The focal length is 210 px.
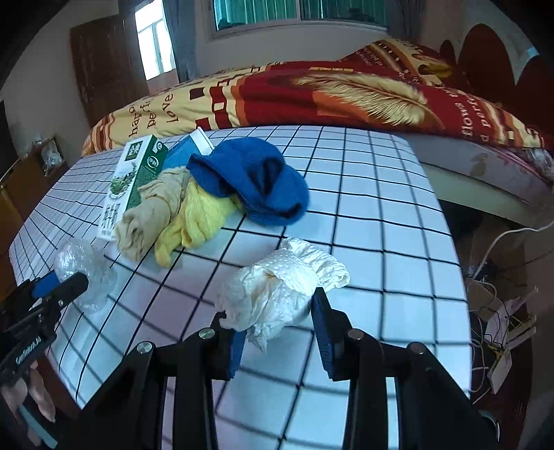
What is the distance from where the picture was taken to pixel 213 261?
0.594 ft

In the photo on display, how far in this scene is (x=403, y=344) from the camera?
0.114m

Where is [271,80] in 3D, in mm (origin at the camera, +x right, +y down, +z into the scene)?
(-19, -370, 396)

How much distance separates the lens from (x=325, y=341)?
76 millimetres

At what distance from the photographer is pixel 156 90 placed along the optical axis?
237.2cm

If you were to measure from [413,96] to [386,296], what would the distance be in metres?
0.446

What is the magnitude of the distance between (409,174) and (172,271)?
1.015 ft

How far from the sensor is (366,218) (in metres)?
0.197

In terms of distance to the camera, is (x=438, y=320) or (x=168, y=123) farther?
(x=168, y=123)

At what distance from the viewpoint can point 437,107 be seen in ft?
0.980

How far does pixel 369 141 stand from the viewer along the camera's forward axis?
12.61 inches

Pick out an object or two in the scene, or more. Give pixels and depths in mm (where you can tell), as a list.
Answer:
- power strip [499, 318]
- crumpled white paper wad [277, 290]: 96 mm

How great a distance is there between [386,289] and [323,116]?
0.366 m

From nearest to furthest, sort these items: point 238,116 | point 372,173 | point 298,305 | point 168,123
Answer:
point 298,305
point 372,173
point 238,116
point 168,123

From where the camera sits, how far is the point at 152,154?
0.660 feet

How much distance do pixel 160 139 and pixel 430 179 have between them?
712 millimetres

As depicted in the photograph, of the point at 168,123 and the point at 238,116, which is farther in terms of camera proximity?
the point at 168,123

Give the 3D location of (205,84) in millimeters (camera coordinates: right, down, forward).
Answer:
(-192, -399, 421)
